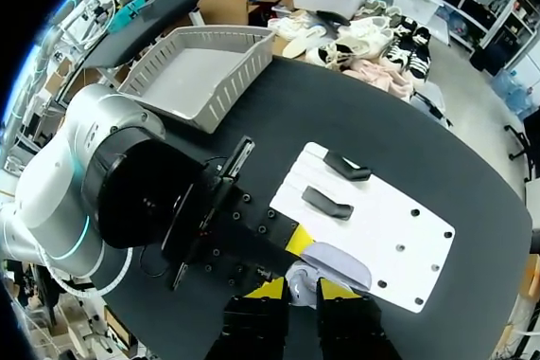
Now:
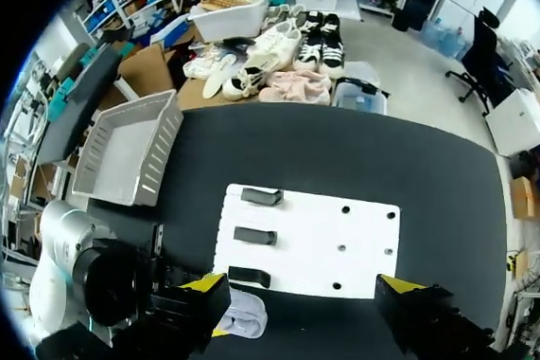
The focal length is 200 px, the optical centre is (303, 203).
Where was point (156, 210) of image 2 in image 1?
[209, 140]
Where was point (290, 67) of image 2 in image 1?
[377, 61]
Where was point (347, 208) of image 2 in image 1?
[417, 212]
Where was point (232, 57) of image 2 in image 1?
[321, 29]
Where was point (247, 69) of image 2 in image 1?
[338, 45]
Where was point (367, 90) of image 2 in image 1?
[434, 112]
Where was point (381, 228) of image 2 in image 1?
[436, 243]
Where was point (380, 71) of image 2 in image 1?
[447, 99]
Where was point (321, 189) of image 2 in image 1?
[397, 184]
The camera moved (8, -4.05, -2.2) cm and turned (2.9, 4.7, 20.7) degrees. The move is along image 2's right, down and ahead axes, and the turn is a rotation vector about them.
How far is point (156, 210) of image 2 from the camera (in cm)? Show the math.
In image 1: (209, 140)
Lens distortion: too large to triangulate
Depth by eye ≈ 32.2 cm
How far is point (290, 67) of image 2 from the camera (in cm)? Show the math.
In image 1: (377, 61)
Lens distortion: too large to triangulate
Depth by eye ≈ 69.4 cm
